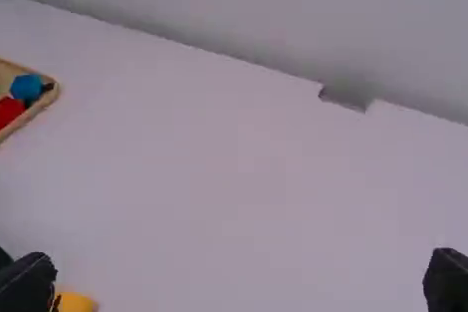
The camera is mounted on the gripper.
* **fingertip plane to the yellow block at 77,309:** 14.7 cm
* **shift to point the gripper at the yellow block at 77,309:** Left by 13.2 cm / down by 19.5 cm
